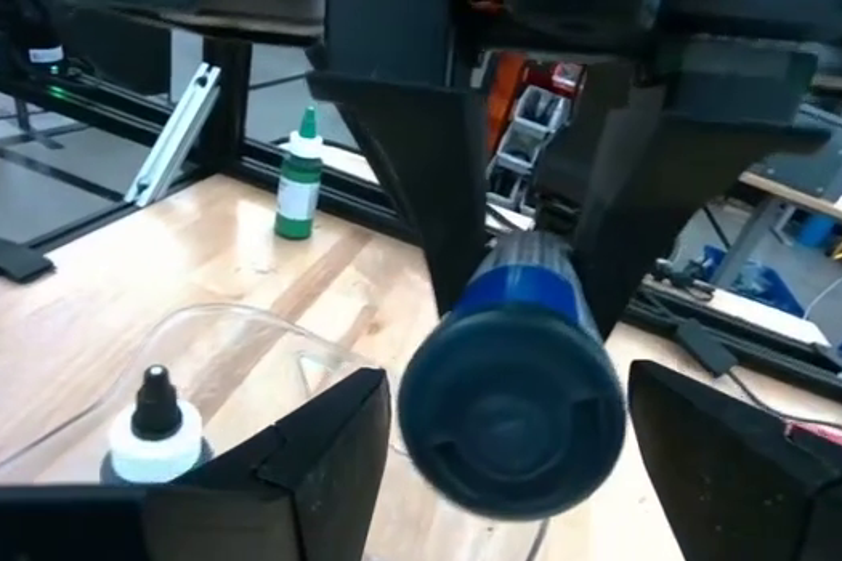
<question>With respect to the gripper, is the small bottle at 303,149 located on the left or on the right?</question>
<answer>Left, no doubt.</answer>
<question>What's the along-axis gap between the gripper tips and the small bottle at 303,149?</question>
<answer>That'd be 14 in.</answer>
